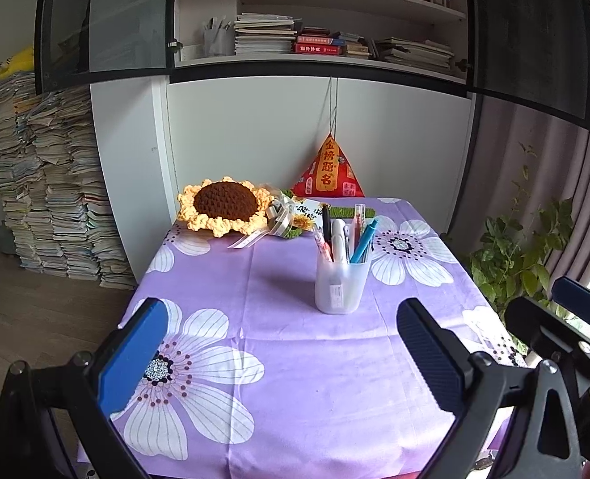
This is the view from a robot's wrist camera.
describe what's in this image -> Robot gripper fingers reach over a table with a purple floral cloth, holding a crocheted sunflower, a cup of pens and a red triangular hanging ornament at the back, with books on a shelf above, stacked papers on the left and a leafy plant on the right.
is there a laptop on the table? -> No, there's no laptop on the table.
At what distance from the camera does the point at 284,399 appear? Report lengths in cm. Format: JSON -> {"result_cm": 26.5}
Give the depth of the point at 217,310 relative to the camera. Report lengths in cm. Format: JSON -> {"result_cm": 37.2}
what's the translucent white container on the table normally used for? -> It's normally used for holding pens and other writing tools.
